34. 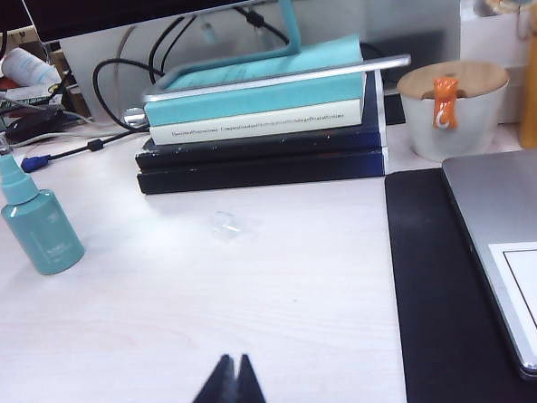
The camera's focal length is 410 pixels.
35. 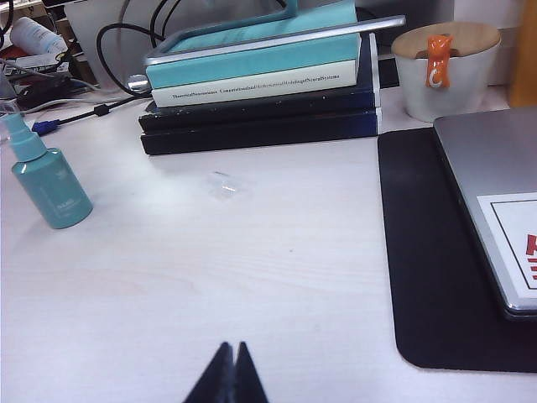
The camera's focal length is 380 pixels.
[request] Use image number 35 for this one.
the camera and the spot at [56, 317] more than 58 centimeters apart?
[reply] no
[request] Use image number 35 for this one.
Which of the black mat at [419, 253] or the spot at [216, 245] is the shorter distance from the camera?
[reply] the black mat at [419, 253]
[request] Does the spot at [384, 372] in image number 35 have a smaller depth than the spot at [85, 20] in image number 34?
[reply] yes
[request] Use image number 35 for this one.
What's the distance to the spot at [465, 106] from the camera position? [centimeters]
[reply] 40.3 centimeters
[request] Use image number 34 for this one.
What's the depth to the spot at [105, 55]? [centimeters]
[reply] 68.9 centimeters
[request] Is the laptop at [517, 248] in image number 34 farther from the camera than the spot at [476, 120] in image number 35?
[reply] no
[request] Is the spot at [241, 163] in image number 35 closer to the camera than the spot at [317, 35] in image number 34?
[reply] yes
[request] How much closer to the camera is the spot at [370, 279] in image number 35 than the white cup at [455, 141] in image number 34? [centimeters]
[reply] 14.3 centimeters
